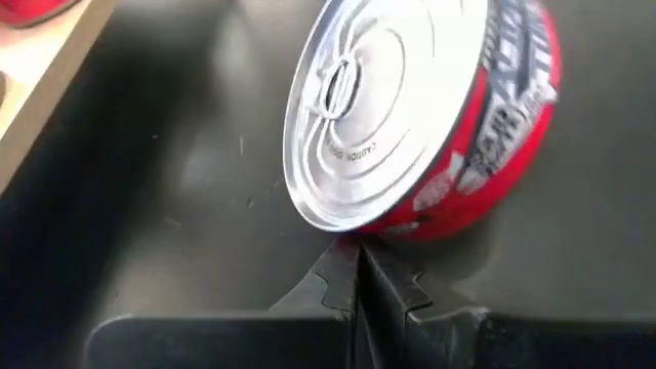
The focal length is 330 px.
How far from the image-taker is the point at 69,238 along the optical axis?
0.166 meters

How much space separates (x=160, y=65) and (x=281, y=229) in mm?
145

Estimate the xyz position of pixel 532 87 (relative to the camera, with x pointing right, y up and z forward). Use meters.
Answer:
(0.050, 0.025, 0.081)

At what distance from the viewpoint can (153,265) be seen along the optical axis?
14.6 cm

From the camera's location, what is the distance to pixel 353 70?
0.356ft

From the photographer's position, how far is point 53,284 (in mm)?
156

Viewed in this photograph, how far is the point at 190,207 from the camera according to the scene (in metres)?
0.155

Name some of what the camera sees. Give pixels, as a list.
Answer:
- tin (431, 113)

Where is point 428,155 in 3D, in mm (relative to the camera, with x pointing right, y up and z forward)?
(24, 8, 81)

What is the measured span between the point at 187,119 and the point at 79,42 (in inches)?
2.61

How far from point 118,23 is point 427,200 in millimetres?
269

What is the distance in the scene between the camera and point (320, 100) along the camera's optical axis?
119 millimetres

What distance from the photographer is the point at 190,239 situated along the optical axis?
147mm

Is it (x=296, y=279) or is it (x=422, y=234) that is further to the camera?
(x=296, y=279)

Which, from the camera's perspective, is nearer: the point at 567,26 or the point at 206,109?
the point at 567,26

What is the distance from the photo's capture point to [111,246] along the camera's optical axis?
0.157 meters

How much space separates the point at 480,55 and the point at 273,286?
0.340 ft

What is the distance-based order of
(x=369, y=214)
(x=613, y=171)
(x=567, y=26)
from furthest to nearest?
(x=567, y=26) → (x=613, y=171) → (x=369, y=214)
